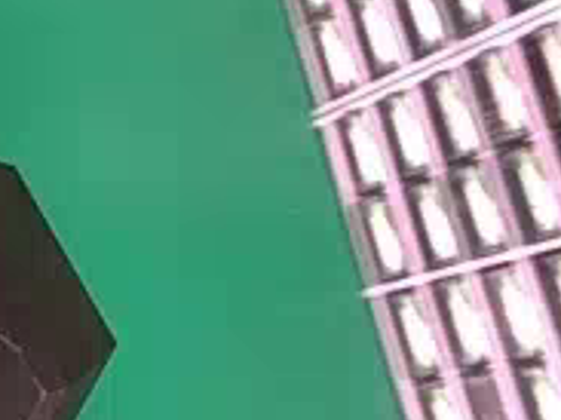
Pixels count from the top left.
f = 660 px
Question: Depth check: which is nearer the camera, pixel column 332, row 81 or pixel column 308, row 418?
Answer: pixel column 308, row 418

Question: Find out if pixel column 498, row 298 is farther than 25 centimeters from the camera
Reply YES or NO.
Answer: YES

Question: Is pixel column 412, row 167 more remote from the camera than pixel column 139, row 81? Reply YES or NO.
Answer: YES

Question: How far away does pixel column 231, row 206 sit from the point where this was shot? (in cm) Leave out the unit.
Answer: 47.3

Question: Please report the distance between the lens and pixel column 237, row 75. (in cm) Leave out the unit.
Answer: 53.3

